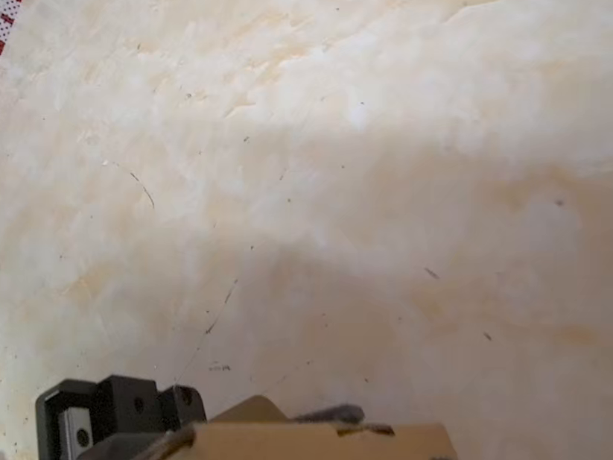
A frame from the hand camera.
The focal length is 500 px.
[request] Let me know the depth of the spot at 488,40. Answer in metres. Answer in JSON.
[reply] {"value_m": 0.251}
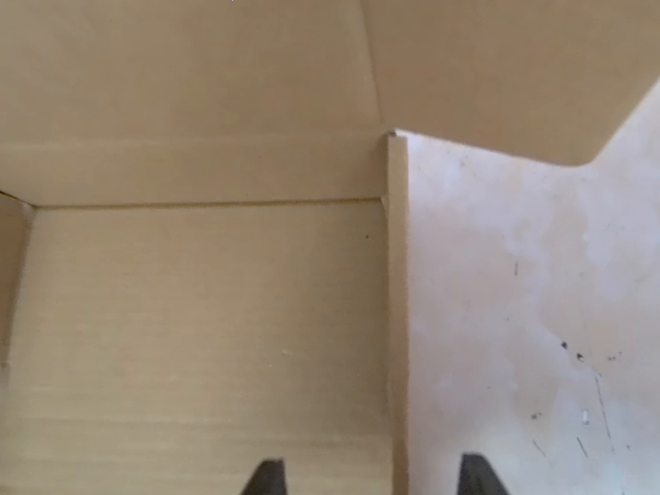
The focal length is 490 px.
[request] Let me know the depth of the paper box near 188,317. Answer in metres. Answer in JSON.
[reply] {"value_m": 0.181}
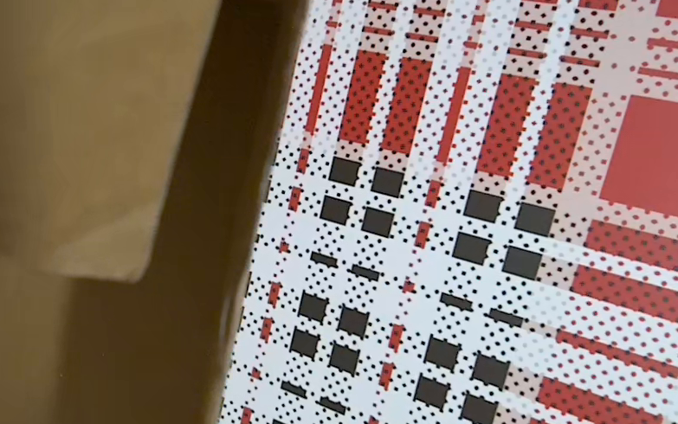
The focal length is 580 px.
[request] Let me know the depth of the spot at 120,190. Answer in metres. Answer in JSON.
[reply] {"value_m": 0.063}
